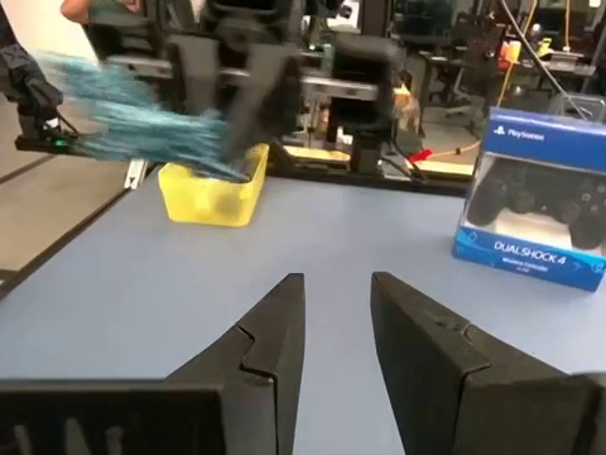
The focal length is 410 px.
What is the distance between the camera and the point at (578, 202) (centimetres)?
The point at (578, 202) sits about 45.3 cm away.
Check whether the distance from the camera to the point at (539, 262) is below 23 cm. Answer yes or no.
no
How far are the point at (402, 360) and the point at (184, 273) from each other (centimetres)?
Approximately 40.4 cm.
